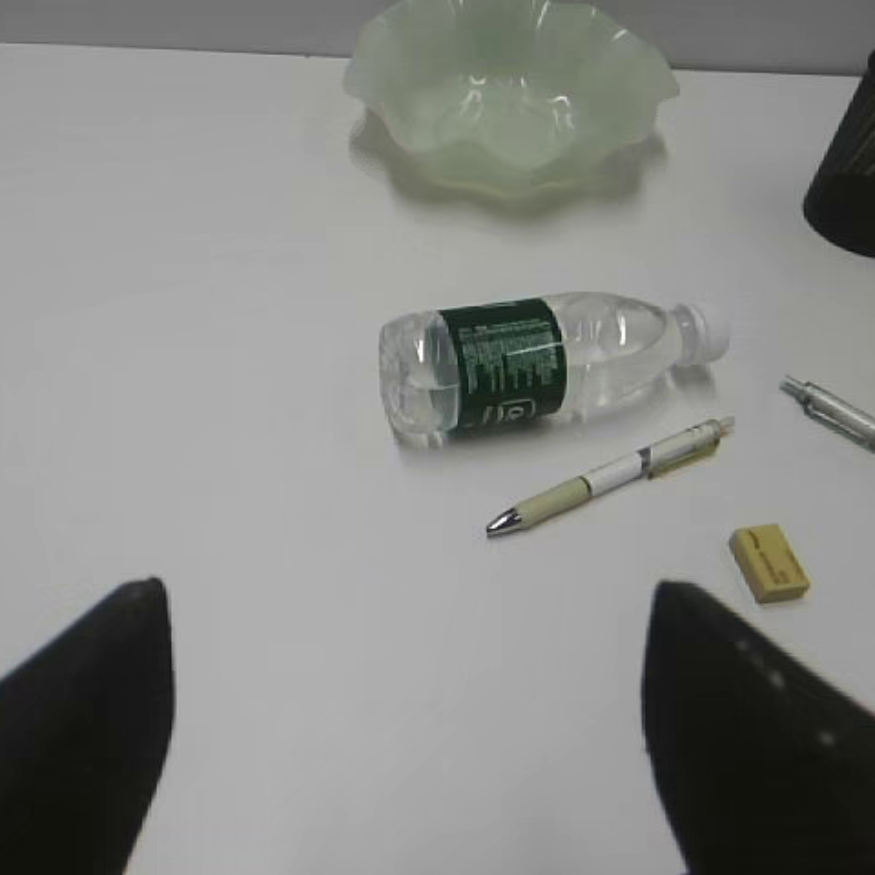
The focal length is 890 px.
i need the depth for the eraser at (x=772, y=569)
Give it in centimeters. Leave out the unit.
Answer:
39.5
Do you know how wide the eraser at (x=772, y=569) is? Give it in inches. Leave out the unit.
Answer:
1.0
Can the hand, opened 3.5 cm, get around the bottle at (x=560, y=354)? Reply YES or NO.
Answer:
NO
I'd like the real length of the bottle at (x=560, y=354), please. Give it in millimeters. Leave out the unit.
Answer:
177
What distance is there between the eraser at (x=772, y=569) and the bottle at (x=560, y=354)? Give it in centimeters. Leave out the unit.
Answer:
13.2
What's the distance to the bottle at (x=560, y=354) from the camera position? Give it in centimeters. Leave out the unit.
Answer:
42.2
